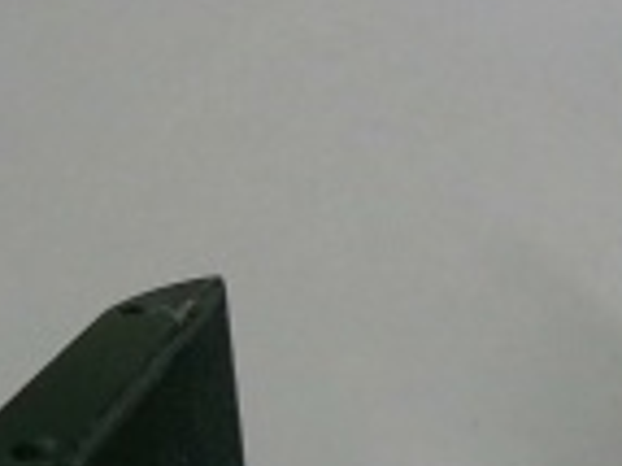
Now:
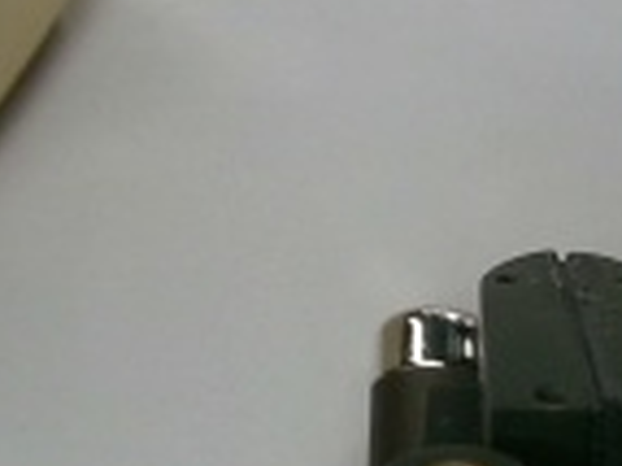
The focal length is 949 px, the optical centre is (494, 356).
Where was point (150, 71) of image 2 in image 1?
out of view
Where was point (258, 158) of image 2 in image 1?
out of view
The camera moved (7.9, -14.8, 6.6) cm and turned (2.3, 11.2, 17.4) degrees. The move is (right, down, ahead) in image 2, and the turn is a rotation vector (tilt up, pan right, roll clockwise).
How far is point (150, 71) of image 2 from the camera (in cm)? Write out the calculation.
Same point in image 1: out of view, so can't triangulate
Depth ≈ 19.7 cm
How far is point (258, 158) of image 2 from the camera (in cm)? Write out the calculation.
Same point in image 1: out of view, so can't triangulate
Depth ≈ 18.1 cm
